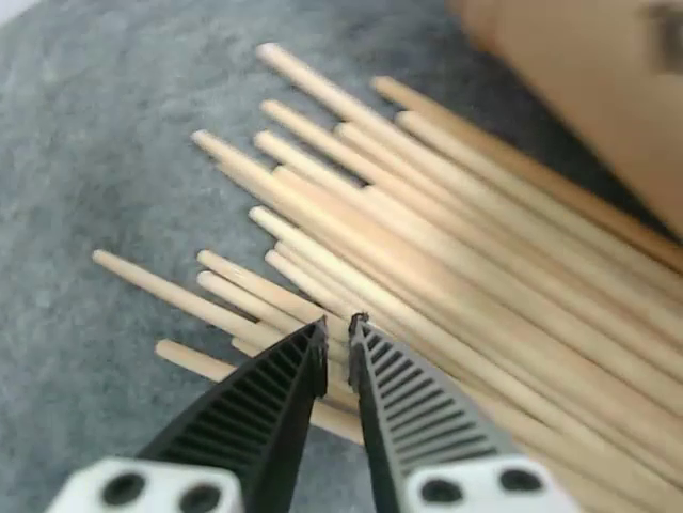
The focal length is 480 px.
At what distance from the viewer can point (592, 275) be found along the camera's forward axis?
126 millimetres

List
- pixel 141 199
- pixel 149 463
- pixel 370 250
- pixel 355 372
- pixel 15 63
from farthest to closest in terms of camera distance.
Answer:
pixel 15 63 > pixel 141 199 > pixel 370 250 > pixel 355 372 > pixel 149 463

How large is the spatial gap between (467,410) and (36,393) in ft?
0.501

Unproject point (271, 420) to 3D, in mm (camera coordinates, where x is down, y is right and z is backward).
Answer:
(33, -14, -96)

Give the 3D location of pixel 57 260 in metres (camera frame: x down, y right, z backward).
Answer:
(0.001, -0.103, -0.176)

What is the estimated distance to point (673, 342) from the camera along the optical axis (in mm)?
120

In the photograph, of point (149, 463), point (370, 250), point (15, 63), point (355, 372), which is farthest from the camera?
point (15, 63)

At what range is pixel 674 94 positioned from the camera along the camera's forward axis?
0.086 m

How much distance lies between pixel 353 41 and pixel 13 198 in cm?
14.2

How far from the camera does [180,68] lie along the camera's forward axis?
0.176m

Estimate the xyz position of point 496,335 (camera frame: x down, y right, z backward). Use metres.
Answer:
(0.021, 0.041, -0.129)

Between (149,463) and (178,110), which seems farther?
(178,110)

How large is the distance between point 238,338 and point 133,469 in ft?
0.247

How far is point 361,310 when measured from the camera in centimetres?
14.0

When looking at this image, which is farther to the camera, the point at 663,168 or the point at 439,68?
the point at 439,68

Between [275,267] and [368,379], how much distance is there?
58 millimetres

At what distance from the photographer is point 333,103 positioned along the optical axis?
15.6 cm

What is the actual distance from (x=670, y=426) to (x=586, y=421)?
1.9 cm

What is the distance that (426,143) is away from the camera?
5.70 inches

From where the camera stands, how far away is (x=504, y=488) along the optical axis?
7.4 centimetres

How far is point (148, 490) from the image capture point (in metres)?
0.072

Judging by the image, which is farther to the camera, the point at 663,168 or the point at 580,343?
the point at 580,343

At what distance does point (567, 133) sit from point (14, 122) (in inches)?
7.99
